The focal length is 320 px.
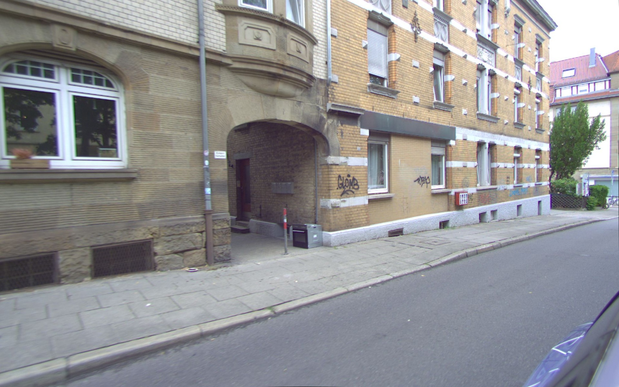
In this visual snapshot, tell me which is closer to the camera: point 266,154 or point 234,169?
point 266,154

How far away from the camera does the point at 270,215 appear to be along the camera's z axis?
418 inches

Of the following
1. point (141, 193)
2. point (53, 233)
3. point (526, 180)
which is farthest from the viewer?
point (526, 180)

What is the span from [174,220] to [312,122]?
3943 mm

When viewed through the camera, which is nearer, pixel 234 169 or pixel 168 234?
pixel 168 234

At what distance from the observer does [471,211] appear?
1342 cm

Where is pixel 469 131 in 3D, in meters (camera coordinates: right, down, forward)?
(6.90, -2.36, 13.41)

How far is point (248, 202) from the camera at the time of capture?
12150 mm

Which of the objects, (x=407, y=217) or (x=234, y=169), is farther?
(x=234, y=169)

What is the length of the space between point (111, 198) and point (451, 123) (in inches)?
457

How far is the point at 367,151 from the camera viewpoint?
33.1 feet

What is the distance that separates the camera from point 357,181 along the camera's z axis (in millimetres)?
8958

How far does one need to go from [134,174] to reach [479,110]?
1379cm

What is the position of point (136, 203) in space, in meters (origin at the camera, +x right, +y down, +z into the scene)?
(-2.82, 0.22, 5.34)

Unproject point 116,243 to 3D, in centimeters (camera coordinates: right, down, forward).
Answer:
(-301, 81, 510)

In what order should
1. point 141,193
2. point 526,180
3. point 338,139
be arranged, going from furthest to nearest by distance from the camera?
point 526,180 → point 338,139 → point 141,193

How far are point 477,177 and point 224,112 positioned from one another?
11828mm

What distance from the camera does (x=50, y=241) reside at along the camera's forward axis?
4548 mm

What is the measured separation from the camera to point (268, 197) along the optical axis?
1067 centimetres

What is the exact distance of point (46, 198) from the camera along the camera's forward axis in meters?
4.57

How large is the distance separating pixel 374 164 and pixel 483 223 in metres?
6.39

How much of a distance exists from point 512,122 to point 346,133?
40.7 ft

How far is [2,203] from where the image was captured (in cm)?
427
